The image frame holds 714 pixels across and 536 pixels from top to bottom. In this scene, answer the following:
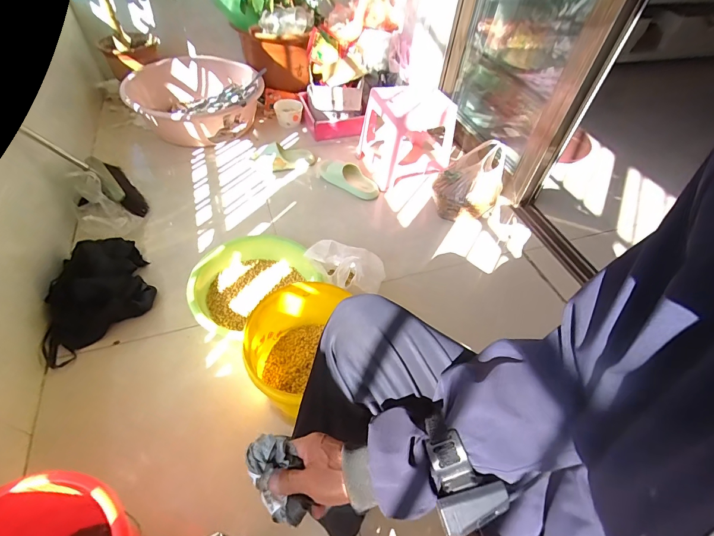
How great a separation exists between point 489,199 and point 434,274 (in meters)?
0.37

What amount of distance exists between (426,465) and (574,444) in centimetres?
14.2

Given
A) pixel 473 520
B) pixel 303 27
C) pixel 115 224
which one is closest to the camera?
pixel 473 520

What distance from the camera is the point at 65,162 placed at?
3.555 ft

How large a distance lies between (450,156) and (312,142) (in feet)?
2.02

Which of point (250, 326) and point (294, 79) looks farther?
point (294, 79)

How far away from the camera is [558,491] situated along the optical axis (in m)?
0.37

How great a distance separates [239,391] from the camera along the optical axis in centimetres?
87.3

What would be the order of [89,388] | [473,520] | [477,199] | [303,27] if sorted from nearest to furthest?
[473,520], [89,388], [477,199], [303,27]

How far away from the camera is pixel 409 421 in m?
0.38

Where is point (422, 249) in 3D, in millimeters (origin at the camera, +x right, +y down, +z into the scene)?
(231, -64, 1269)

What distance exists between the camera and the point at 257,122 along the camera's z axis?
163.6 centimetres

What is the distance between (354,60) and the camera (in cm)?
156.3

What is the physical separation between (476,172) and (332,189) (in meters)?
0.51

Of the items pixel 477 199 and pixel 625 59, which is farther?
pixel 625 59

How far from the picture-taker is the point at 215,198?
4.191 ft

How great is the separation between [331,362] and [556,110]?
1.23m

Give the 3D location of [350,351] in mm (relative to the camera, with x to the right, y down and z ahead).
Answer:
(-8, 103, 443)

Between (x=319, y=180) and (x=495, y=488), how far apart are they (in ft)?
3.93

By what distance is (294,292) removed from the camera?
78.7 centimetres

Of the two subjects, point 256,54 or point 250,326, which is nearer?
point 250,326

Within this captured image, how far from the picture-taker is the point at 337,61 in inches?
60.57

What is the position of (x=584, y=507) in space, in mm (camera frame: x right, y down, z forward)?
(216, 227, 343)
